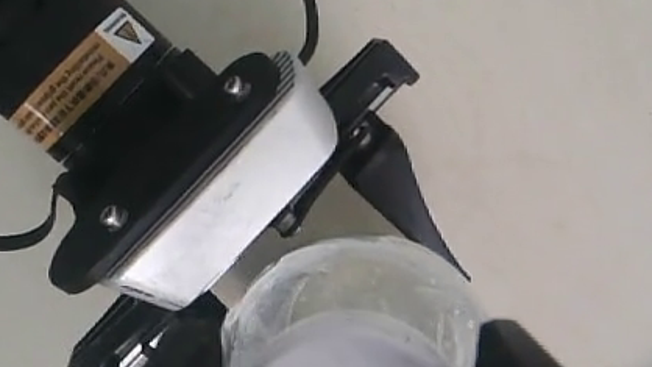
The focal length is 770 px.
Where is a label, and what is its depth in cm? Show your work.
Position in the image: (120, 39)
Edges: (28, 134), (138, 22)
Size in the image = √((138 − 28)² + (134 − 22)²) = 157 px
Actual size ≈ 5.2 cm
Depth = focal length × actual size ÷ size in the image = 770 × 5.2 ÷ 157 = 25.5 cm
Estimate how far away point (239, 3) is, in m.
0.38
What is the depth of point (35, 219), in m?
0.37
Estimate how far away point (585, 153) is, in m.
0.35
